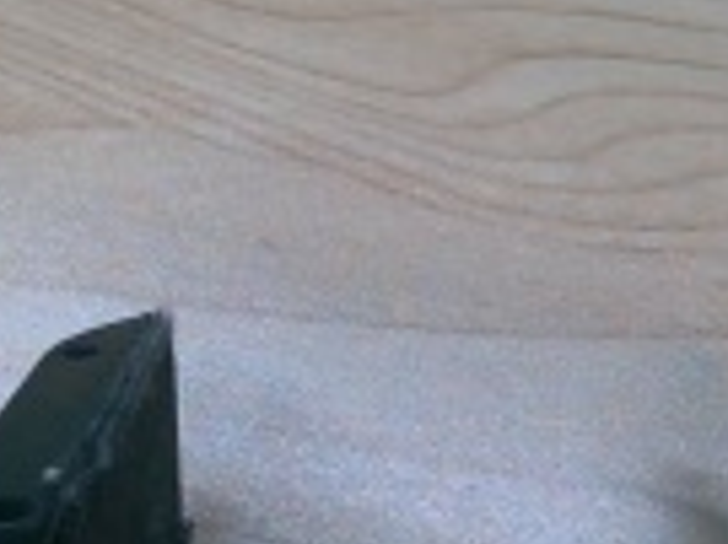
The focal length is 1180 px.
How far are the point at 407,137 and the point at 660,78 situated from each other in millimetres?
31

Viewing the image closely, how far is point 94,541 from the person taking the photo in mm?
70

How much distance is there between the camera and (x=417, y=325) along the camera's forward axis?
0.120m

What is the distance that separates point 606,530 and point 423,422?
0.020m

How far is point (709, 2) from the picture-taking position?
0.146 m

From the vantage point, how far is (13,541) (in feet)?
0.211

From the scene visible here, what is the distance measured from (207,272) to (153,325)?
0.109 ft

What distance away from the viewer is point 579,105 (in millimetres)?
136

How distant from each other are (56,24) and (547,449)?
0.078 metres

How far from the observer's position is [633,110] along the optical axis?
136mm

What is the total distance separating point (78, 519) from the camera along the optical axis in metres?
0.067

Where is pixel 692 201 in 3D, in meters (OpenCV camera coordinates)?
(0.036, -0.007, 0.129)

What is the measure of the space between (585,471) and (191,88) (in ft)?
0.207

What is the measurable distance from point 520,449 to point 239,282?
34mm

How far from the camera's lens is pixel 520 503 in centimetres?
10.9

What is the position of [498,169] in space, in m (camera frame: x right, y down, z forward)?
(0.015, -0.011, 0.131)

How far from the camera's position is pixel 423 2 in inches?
5.72

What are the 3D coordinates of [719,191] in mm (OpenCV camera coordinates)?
(39, -9, 129)
